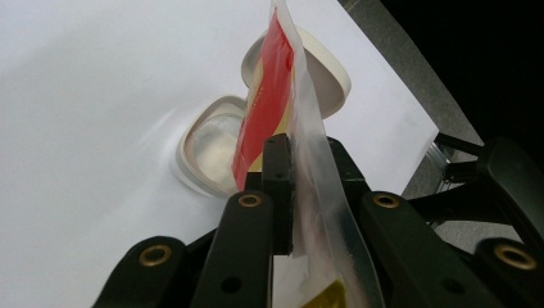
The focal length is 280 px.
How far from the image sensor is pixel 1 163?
0.240 meters

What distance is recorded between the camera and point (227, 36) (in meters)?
0.341

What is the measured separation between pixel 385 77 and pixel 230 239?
0.441 m

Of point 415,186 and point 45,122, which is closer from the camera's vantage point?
point 45,122

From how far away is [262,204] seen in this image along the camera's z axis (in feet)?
0.243

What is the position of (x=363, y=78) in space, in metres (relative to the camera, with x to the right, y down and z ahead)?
(0.138, -0.113, 0.418)

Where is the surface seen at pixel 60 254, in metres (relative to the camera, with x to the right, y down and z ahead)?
(-0.189, 0.090, 0.248)

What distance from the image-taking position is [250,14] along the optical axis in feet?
1.174

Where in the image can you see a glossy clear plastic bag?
(321, 191)

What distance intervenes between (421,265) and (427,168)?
1.614 m

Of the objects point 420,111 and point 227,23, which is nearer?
point 227,23

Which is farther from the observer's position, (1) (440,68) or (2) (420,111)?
(1) (440,68)

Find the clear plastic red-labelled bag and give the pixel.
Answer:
(282, 84)

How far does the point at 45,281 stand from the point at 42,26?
0.236 metres

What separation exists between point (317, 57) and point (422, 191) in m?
1.482

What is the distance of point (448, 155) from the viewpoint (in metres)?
1.474

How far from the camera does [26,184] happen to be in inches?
9.61

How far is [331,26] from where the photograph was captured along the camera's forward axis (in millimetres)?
407

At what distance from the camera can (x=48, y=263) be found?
243mm
